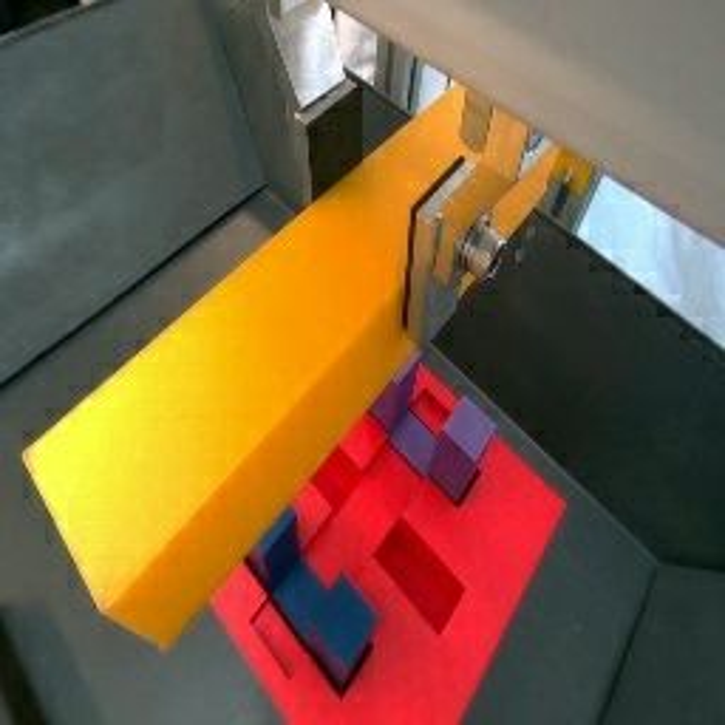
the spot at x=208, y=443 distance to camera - 0.100 m
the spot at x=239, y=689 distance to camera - 0.334 m
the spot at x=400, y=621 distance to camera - 0.310 m
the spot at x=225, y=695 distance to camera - 0.332 m
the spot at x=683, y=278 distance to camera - 0.386 m
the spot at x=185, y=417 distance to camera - 0.102 m
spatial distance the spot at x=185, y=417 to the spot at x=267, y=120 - 0.474 m
